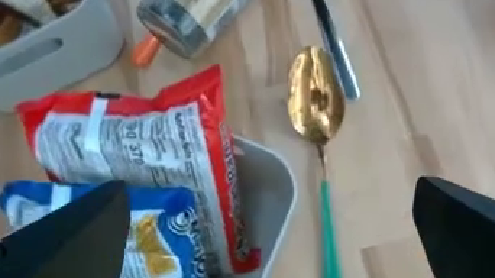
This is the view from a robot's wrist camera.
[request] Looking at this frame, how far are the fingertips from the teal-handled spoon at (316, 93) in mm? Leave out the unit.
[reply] 224
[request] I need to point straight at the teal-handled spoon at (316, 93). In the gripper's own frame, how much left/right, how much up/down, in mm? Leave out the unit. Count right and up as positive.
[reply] [43, -39]
